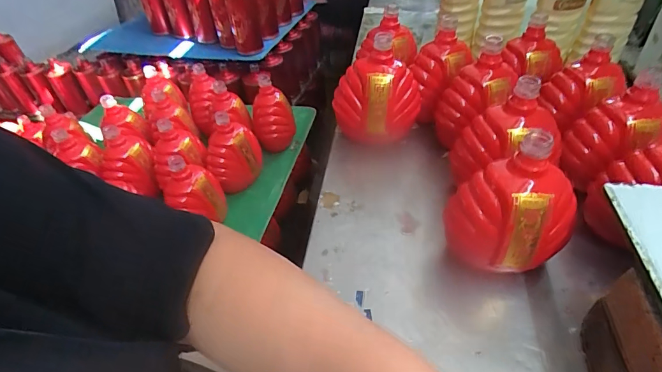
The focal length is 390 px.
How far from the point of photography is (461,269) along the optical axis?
45.5cm

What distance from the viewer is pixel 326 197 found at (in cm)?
55.8

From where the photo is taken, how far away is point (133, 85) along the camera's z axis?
1.185 meters

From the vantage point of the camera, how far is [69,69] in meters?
1.205

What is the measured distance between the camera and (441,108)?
59.6cm

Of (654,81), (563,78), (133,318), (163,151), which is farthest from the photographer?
(163,151)

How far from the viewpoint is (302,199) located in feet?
3.428

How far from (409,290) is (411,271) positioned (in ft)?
0.073

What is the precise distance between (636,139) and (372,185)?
33.4 centimetres

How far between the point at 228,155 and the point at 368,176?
0.319 metres

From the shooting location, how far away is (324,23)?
1.579 m

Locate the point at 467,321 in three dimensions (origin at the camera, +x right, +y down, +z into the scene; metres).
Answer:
(0.147, 0.147, 0.420)

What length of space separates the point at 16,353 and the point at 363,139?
0.534 metres

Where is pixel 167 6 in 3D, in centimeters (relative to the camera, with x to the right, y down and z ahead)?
(-48.4, -53.3, 114.7)

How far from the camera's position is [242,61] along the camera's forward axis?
3.748 feet

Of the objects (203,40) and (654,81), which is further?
(203,40)

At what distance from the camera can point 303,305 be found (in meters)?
0.244

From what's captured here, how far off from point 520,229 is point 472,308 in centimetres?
10.4

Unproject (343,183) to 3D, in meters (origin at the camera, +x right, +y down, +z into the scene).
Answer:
(0.019, -0.004, 0.584)

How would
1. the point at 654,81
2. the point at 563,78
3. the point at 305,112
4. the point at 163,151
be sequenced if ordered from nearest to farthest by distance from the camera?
the point at 654,81 < the point at 563,78 < the point at 163,151 < the point at 305,112

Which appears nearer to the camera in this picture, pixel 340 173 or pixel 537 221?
pixel 537 221

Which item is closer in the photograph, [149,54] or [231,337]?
[231,337]
